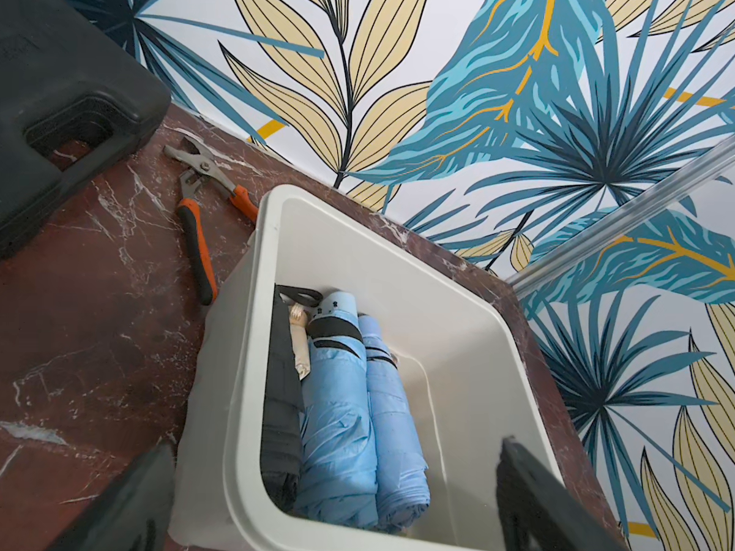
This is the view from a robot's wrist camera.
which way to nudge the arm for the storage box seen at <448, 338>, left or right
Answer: right
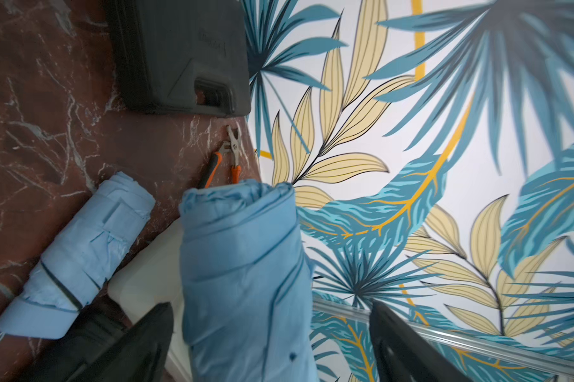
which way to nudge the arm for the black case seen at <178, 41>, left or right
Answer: left
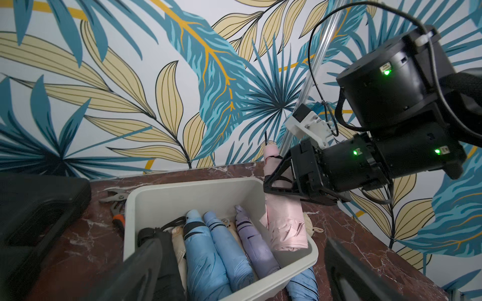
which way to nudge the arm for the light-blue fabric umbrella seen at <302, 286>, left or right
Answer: right
